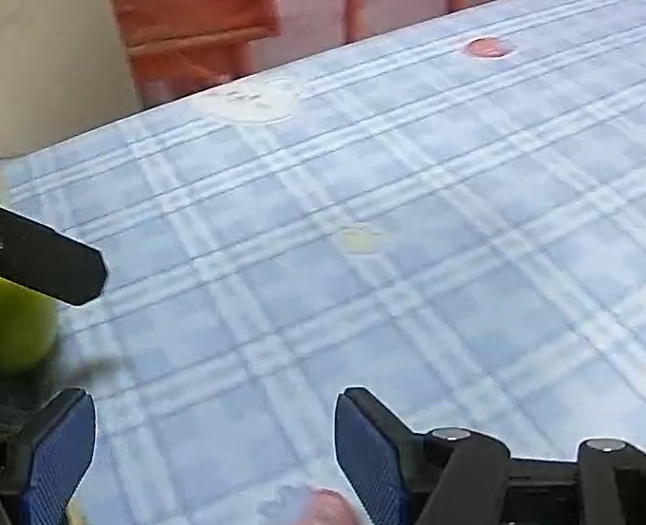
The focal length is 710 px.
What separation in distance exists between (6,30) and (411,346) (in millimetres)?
1121

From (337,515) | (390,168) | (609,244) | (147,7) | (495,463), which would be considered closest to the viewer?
(495,463)

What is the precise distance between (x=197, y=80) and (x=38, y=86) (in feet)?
1.479

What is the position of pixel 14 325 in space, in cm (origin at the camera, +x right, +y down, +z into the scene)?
(-9.5, 2.0, 20.7)

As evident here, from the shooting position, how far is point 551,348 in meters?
0.205

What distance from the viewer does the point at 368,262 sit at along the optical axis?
0.243m

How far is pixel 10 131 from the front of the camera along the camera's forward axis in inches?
47.67

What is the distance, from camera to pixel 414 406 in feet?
0.646

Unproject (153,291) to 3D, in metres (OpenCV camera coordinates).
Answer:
(-0.059, 0.010, 0.243)

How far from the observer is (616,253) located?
233mm

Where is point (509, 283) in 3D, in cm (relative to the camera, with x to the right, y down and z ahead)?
(6.1, 0.7, 22.8)

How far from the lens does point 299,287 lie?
0.238 m

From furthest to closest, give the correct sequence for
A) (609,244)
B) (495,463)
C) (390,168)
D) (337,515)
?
(390,168)
(609,244)
(337,515)
(495,463)

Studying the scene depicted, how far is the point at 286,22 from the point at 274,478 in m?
0.742

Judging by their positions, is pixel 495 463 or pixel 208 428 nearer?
pixel 495 463

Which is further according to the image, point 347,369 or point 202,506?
point 347,369

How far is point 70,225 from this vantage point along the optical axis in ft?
0.906

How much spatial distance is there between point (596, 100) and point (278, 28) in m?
0.598

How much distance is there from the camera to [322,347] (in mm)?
217

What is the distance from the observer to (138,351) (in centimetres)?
22.3

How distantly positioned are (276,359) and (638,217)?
14.1cm

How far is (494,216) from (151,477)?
5.84 inches

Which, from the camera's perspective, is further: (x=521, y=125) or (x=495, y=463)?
(x=521, y=125)
